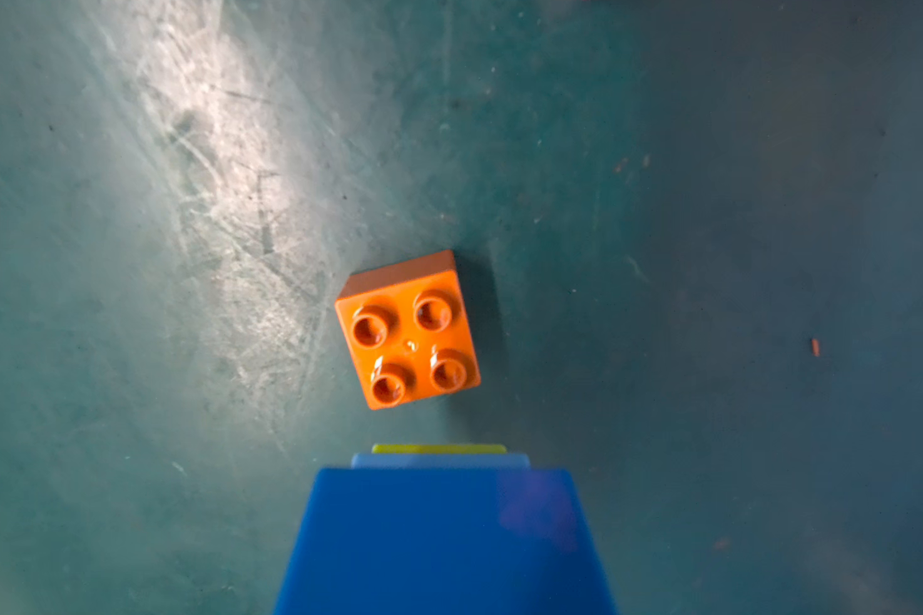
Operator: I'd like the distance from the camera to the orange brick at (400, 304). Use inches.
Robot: The orange brick at (400, 304) is at a depth of 4.3 inches.
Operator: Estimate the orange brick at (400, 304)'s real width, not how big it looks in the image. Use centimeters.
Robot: In reality, the orange brick at (400, 304) is 3.1 centimeters wide.
